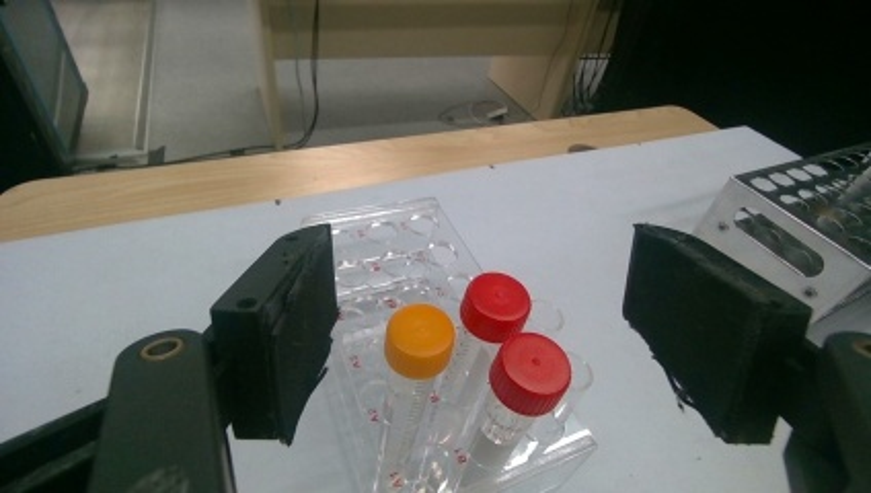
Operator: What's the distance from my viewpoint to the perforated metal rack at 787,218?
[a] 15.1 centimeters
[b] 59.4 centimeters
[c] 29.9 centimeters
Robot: [c]
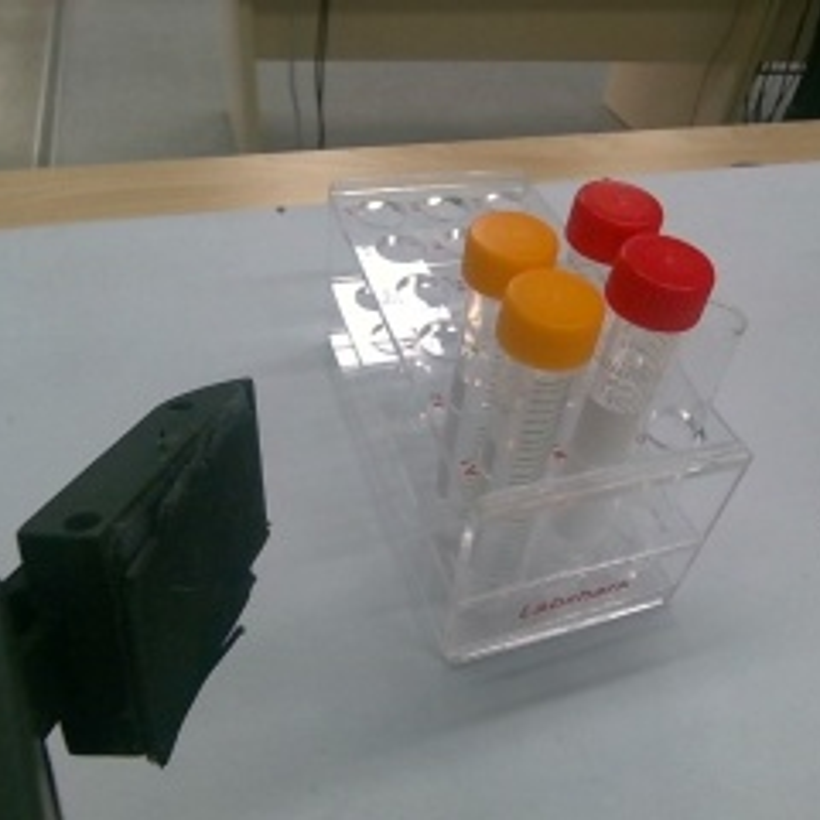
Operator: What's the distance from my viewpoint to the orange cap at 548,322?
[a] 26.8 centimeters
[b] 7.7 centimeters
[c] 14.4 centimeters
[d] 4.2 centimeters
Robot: [c]
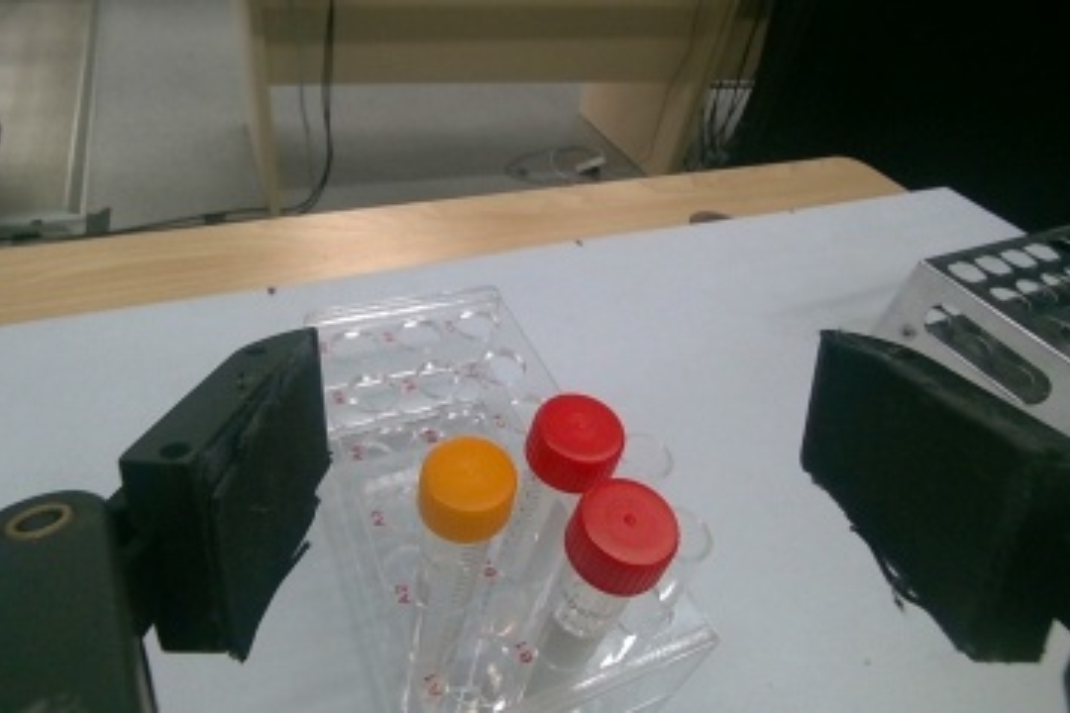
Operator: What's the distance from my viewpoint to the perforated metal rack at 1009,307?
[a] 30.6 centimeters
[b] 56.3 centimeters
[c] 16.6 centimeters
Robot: [a]
